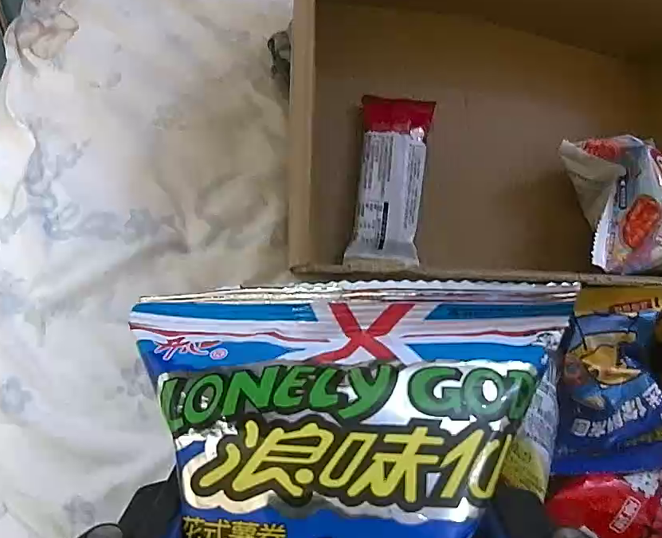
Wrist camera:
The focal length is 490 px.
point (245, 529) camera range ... 0.078 m
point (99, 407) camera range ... 0.222 m
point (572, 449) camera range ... 0.206 m
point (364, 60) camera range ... 0.288 m
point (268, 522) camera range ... 0.079 m
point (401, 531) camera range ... 0.075 m
